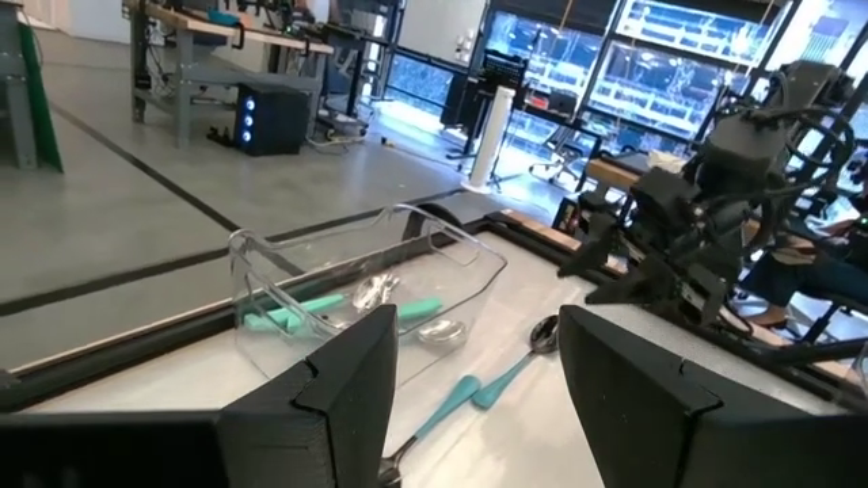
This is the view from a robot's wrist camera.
Would you say the teal handle at (x=468, y=385) is less than 600 millimetres from the gripper's fingertips? Write 1 for yes and 0 for no.
=> 1
